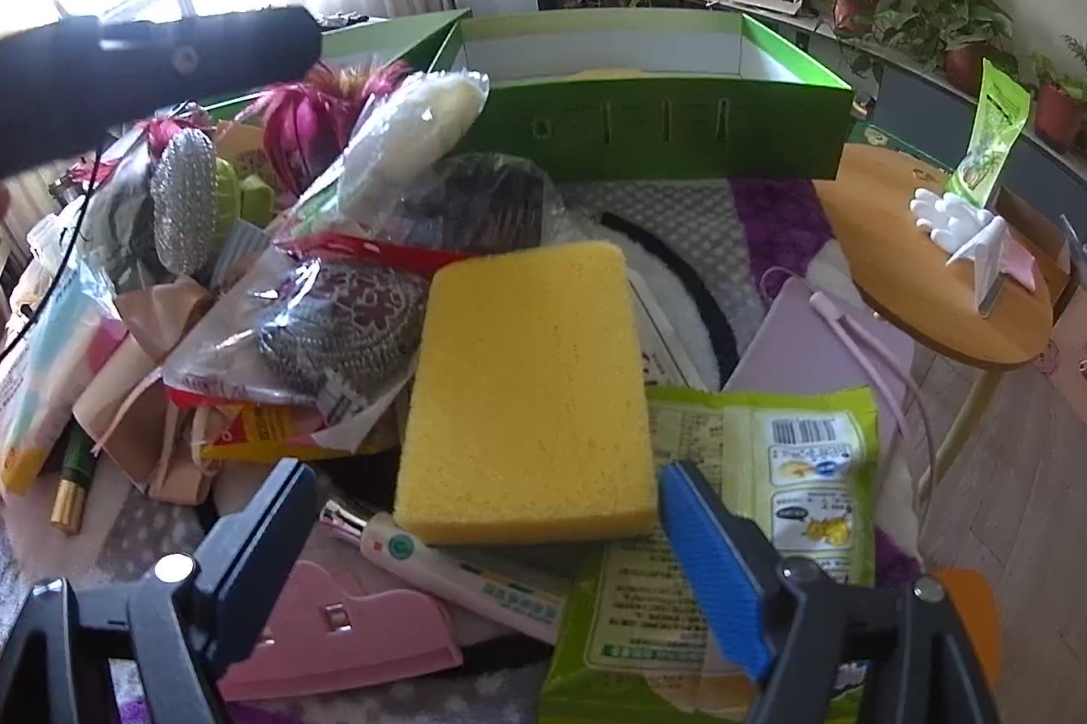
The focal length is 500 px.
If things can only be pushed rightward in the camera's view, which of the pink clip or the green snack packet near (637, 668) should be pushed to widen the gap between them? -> The green snack packet
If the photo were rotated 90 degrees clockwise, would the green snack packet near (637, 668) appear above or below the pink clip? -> Below
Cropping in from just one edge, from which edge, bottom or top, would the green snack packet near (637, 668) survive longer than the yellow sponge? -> Top
